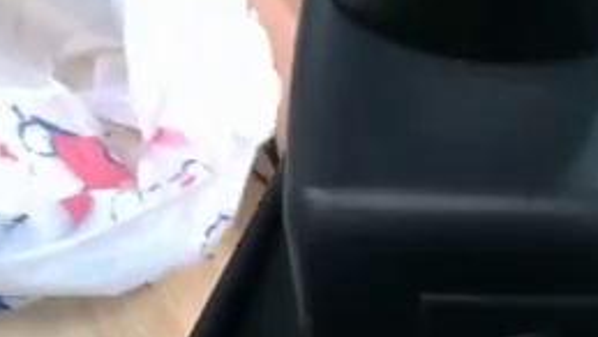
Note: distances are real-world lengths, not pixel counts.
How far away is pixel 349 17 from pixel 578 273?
0.03 meters

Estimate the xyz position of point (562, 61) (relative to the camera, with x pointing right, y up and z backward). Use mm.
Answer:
(23, 9, -62)

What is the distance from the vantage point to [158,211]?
1.012 feet

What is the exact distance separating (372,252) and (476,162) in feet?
0.03

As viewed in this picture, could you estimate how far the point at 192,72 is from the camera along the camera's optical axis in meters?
0.40

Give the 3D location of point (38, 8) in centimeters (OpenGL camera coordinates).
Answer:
(-14.3, 9.0, -44.4)

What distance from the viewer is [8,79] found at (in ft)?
1.30

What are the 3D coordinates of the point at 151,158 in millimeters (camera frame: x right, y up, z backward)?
(-70, 5, -379)

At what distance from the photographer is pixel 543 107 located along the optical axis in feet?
0.19

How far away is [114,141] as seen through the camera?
1.315 ft

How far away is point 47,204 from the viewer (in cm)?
26.1

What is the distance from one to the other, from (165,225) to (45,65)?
16.8 cm

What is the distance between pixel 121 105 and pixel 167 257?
0.14 meters

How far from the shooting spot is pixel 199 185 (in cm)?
33.8

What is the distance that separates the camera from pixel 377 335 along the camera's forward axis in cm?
6.2

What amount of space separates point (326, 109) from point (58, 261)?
0.705ft

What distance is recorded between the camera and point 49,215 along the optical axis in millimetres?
258
